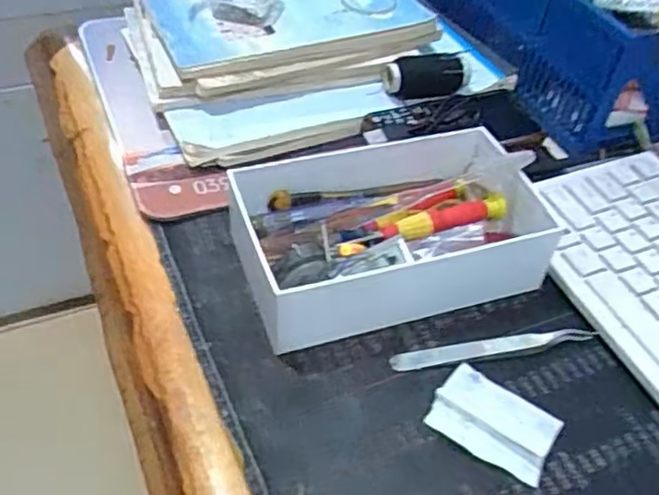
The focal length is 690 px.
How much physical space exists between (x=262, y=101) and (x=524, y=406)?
273mm

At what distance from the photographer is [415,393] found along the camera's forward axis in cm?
35.8

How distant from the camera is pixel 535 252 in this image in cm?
38.6

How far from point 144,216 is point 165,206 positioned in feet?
0.047

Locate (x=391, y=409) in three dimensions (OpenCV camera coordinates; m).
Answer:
(0.032, 0.083, 0.351)

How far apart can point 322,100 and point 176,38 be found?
111mm

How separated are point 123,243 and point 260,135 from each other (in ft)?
0.389

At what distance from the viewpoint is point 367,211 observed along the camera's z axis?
0.409 m

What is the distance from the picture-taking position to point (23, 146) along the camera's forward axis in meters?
1.021

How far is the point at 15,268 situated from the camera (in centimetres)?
113.3

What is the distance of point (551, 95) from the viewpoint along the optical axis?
518 millimetres

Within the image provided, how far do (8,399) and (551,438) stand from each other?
157.1cm

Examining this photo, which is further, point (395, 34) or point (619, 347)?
point (395, 34)

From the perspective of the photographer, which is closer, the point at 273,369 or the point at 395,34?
the point at 273,369

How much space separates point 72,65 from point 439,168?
12.38 inches

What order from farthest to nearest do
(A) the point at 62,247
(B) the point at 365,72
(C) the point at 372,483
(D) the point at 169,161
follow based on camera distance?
(A) the point at 62,247, (B) the point at 365,72, (D) the point at 169,161, (C) the point at 372,483

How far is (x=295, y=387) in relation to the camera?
14.04 inches

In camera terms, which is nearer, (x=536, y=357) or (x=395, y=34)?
(x=536, y=357)

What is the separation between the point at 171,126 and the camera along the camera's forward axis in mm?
479

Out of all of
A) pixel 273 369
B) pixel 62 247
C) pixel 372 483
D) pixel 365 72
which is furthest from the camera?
pixel 62 247

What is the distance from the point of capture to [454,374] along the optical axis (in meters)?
0.363

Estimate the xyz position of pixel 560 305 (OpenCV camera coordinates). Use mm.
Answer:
(137, 34, 407)

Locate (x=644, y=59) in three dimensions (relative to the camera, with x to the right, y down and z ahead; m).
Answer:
(0.207, -0.124, 0.451)
